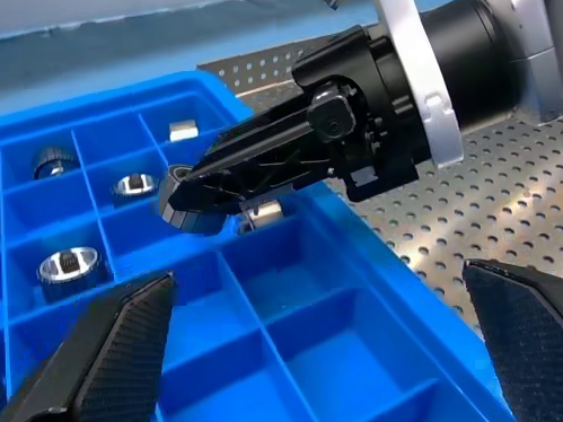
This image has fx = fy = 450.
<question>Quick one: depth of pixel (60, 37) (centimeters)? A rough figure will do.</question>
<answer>approx. 48 centimeters</answer>
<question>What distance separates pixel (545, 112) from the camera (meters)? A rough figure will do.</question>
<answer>approx. 0.15 meters</answer>
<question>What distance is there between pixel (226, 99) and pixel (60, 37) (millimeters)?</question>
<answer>approx. 295 millimeters</answer>
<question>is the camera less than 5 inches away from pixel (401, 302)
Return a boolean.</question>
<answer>false</answer>
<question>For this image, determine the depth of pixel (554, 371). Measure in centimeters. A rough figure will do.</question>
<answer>approx. 7 centimeters</answer>
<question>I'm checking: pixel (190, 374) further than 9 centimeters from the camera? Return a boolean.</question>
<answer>true</answer>
